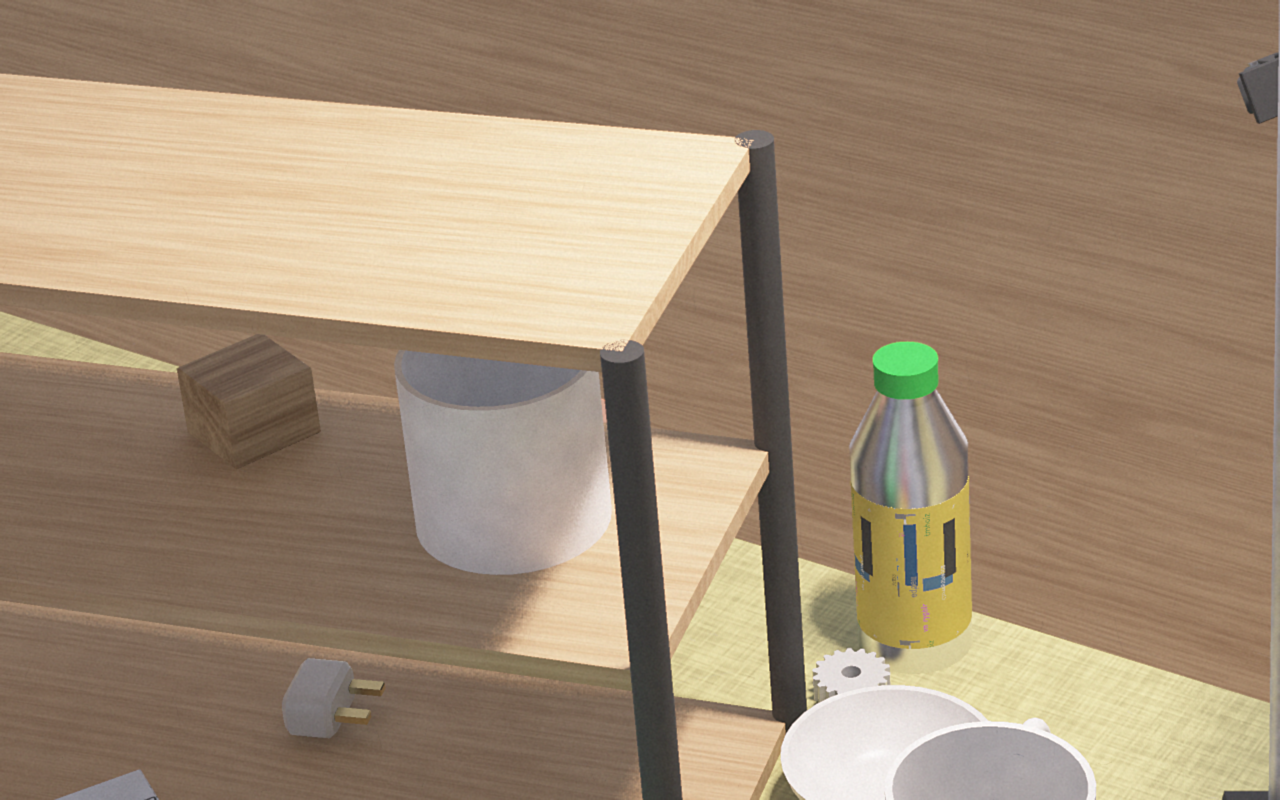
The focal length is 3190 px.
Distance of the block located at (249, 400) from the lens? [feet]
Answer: About 5 ft.
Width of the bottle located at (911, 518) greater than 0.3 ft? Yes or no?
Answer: No.
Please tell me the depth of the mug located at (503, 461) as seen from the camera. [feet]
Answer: About 4 ft.
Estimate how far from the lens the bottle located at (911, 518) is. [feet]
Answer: About 5 ft.
